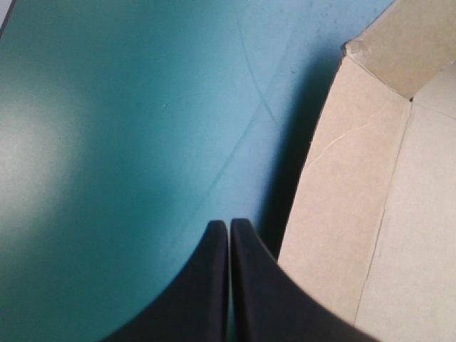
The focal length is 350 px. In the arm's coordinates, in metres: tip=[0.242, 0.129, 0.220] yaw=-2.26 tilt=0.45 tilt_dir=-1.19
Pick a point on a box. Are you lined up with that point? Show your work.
Box: at (369, 245)
Going straight down, the gripper lands at: (183, 201)
Error right in the image ≈ 0.156 m
Error up in the image ≈ -0.044 m
Image right, in the arm's axes = (cos(yaw), sin(yaw)) = (cos(-2.26), sin(-2.26)) = (-0.636, -0.772)
Image up, in the arm's axes = (-sin(yaw), cos(yaw)) = (0.772, -0.636)
Move = error right × image right + error up × image up = 0.156 × (-0.636, -0.772) + (-0.044) × (0.772, -0.636) = (-0.133, -0.092) m
New position = tip + move = (0.242, 0.129) + (-0.133, -0.092) = (0.109, 0.037) m
Length of the move = √((-0.133)² + (-0.092)²) = 0.162 m
Lined up (within 0.02 m)? 0.162 ≥ 0.02, so no
